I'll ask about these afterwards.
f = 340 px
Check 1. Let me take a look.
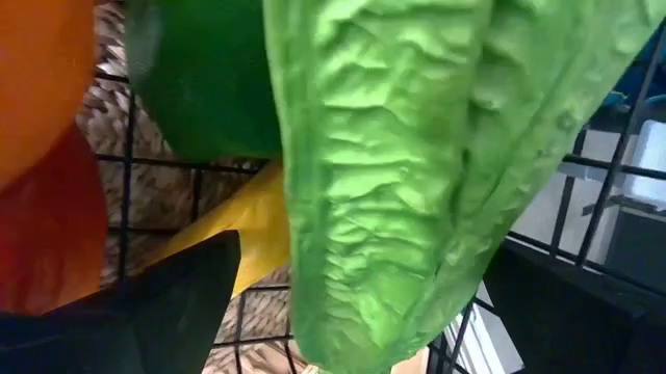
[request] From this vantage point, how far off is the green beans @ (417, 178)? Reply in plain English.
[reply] The green beans @ (417, 178) sits about 6 centimeters away.
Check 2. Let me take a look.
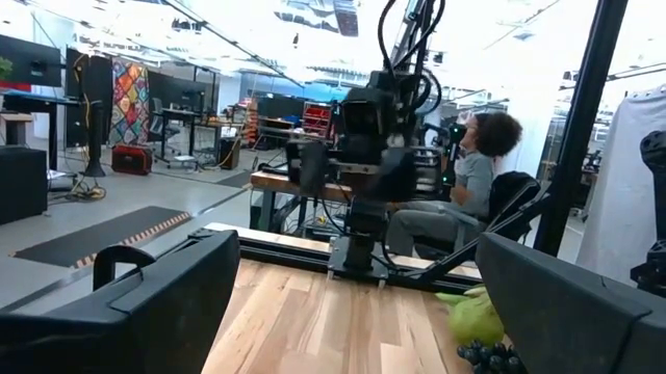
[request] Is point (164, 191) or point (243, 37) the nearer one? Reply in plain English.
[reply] Point (164, 191) is nearer the lens.
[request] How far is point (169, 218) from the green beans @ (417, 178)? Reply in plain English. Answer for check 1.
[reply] They're about 12 centimeters apart.
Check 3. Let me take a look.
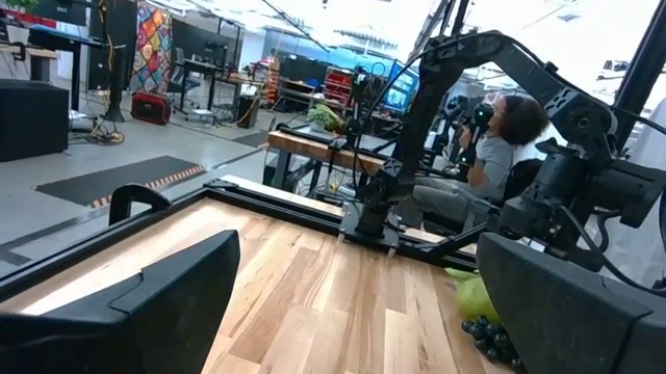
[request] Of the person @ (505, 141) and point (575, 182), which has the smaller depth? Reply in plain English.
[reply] The closer one is point (575, 182).
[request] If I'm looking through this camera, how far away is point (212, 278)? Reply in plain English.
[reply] 9 centimeters, roughly.
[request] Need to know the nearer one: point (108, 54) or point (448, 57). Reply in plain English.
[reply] It looks like point (448, 57) is nearer.
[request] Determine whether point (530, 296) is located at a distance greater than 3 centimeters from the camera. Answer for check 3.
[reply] Yes
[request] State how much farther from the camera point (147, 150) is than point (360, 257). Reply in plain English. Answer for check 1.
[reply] Looks like 6 centimeters.
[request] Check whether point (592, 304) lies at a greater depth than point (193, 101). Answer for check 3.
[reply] No
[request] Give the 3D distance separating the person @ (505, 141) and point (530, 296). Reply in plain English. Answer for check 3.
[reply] Somewhere around 175 centimeters.
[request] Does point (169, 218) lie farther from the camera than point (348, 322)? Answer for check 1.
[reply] Yes
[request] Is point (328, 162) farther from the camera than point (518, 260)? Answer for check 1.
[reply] No
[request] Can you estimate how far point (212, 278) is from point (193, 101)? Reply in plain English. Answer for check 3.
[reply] Roughly 629 centimeters.
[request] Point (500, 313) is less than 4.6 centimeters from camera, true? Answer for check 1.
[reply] No
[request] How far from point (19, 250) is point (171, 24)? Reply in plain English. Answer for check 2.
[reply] It comes to 443 centimeters.
